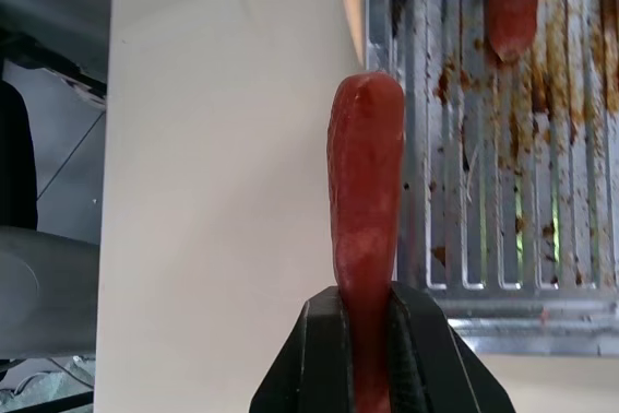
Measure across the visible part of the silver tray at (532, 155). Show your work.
True size ≈ 11.2 cm
Edges: (532, 48), (532, 352)
Size in the image = 352 - 48 = 304 px
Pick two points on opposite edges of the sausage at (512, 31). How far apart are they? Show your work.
True size ≈ 1.7 cm
Edges: (486, 31), (535, 31)
Size in the image = 535 - 486 = 49 px
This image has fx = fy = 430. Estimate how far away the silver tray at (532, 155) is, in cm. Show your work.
Depth = focal length · true size / size in the image = 430 · 11.2 / 304 = 15.8 cm
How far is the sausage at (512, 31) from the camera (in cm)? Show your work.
Depth = focal length · true size / size in the image = 430 · 1.7 / 49 = 14.9 cm
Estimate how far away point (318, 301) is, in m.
0.084
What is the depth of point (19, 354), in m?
0.293
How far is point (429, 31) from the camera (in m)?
0.162
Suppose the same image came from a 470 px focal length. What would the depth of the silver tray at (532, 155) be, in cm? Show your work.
Depth = focal length · true size / size in the image = 470 · 11.2 / 304 = 17.3 cm
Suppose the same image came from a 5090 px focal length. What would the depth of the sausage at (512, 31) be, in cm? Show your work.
Depth = focal length · true size / size in the image = 5090 · 1.7 / 49 = 176.6 cm
